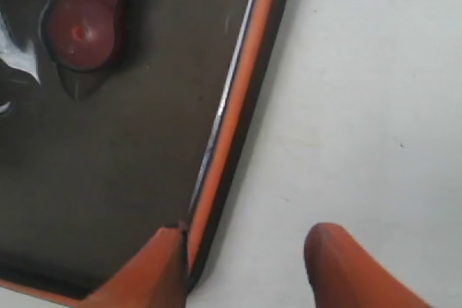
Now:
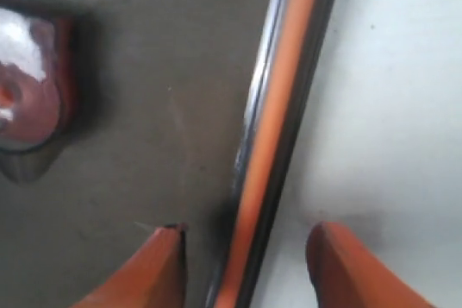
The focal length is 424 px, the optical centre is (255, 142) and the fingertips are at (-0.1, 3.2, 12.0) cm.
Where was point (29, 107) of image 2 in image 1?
[93, 42]
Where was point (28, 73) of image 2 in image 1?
[97, 21]
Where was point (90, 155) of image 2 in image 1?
[127, 83]
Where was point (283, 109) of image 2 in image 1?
[255, 55]
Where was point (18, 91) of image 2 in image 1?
[88, 31]
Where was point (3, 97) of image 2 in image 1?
[77, 34]
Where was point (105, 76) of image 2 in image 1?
[144, 29]
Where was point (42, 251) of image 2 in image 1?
[82, 153]
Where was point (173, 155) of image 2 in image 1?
[183, 89]
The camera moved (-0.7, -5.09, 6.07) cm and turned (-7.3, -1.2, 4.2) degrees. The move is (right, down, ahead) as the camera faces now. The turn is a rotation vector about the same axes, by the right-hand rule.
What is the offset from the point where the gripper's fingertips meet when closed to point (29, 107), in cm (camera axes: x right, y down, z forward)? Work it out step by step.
Match in image 1: (93, 42)
Lens distortion: small
Without the rotation = (93, 42) rotated by (7.3, 1.2, -4.2) degrees = (88, -4)
Disparity in y = -4 - 107 = -111 px
Pixels from centre = -4 - 142 = -146 px
Depth = (focal length * move down - pixels from centre * move ahead) / disparity = (424 * (-5.09) - (-146) * 6.07) / (-111) = (-2158.16 - (-886.22)) / (-111) = -1271.94 / (-111) = 11.5 cm
Right of the camera = (x - centre x) * depth / focal length = (29 - 255) * 11.5 / 424 = -6.1 cm
Down from the camera = (y - centre y) * depth / focal length = (107 - 142) * 11.5 / 424 = -0.9 cm
Offset = (right, down, depth) - fingertips = (-6.1, -0.9, 11.5) - (-0.1, 3.2, 12.0) = (-6.0, -4.1, -0.5) cm
Would the fingertips close on that exact spot? no
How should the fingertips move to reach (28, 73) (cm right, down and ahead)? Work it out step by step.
Match in image 1: (97, 21)
Lens distortion: small
Without the rotation = (97, 21) rotated by (7.3, 1.2, -4.2) degrees = (90, -26)
Disparity in y = -26 - 73 = -99 px
Pixels from centre = -26 - 142 = -168 px
Depth = (focal length * move down - pixels from centre * move ahead) / disparity = (424 * (-5.09) - (-168) * 6.07) / (-99) = (-2158.16 - (-1019.76)) / (-99) = -1138.4 / (-99) = 11.5 cm
Right of the camera = (x - centre x) * depth / focal length = (28 - 255) * 11.5 / 424 = -6.2 cm
Down from the camera = (y - centre y) * depth / focal length = (73 - 142) * 11.5 / 424 = -1.9 cm
Offset = (right, down, depth) - fingertips = (-6.2, -1.9, 11.5) - (-0.1, 3.2, 12.0) = (-6.1, -5.1, -0.5) cm
Would the fingertips close on that exact spot? no
